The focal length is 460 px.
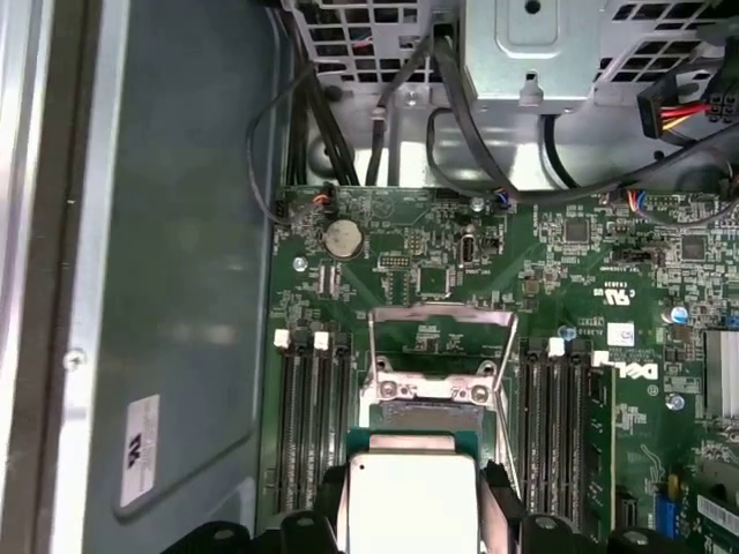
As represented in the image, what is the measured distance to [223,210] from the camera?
19.5 centimetres

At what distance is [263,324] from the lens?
246 mm

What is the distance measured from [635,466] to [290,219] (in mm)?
215

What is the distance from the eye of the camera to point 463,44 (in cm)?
17.0

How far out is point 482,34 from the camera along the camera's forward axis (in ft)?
0.547

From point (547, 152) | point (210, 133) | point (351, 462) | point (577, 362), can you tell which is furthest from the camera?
point (547, 152)

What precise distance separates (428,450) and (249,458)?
0.119 metres

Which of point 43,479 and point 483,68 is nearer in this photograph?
point 43,479

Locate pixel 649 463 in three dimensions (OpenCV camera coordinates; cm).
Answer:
(14.1, 9.0, 22.7)

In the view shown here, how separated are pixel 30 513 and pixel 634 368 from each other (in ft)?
0.811

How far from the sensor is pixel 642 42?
0.698 ft

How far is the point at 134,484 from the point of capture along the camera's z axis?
137 mm

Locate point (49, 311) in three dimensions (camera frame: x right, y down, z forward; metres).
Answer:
(-0.071, 0.006, 0.101)

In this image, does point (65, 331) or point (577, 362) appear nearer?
point (65, 331)

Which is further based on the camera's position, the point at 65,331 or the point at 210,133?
the point at 210,133

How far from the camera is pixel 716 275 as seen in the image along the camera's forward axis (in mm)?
230

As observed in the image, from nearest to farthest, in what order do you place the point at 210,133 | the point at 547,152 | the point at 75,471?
the point at 75,471 < the point at 210,133 < the point at 547,152

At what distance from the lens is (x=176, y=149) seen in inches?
6.06

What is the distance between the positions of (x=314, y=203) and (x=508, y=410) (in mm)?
144

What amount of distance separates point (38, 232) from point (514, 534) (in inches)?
5.37

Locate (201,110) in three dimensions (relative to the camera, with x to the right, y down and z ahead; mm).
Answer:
(-63, -65, 171)

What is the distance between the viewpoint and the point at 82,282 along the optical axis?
0.101 meters

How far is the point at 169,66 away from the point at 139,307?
0.078 m
